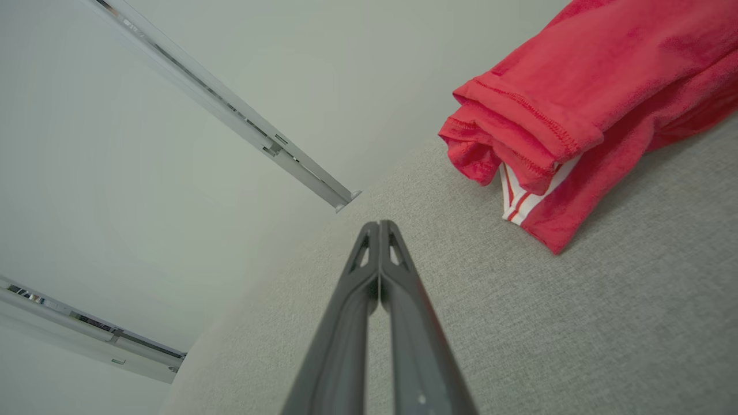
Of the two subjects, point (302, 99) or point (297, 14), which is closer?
point (297, 14)

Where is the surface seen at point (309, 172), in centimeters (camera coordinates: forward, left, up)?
(80.7, 16.4, 9.7)

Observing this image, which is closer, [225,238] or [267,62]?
[267,62]

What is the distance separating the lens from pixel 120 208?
32.82 inches

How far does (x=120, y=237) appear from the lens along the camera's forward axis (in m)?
0.886

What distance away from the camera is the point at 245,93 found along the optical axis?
0.686m

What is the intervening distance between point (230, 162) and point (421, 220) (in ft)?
2.184

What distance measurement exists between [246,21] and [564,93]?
0.665 m

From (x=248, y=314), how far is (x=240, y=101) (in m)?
0.504

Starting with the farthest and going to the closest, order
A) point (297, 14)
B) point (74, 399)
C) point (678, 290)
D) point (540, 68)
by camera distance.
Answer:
point (74, 399)
point (297, 14)
point (540, 68)
point (678, 290)

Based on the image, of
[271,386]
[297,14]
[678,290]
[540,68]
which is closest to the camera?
[678,290]

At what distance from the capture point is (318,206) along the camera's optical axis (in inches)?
34.27

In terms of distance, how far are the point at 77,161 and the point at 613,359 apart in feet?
3.686

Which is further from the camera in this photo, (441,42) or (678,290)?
(441,42)

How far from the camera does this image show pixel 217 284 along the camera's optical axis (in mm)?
1013

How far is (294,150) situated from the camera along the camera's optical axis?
2.527 feet

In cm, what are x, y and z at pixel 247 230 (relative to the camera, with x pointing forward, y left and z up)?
(90.1, 38.1, -7.7)

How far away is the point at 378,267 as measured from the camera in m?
0.082

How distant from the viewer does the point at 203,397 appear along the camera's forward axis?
1.354 ft

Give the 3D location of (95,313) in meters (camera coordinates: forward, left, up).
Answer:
(1.050, 1.047, -0.417)

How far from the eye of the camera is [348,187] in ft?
2.766

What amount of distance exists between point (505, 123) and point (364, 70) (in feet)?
1.806

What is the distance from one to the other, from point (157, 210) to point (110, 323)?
25.03 inches
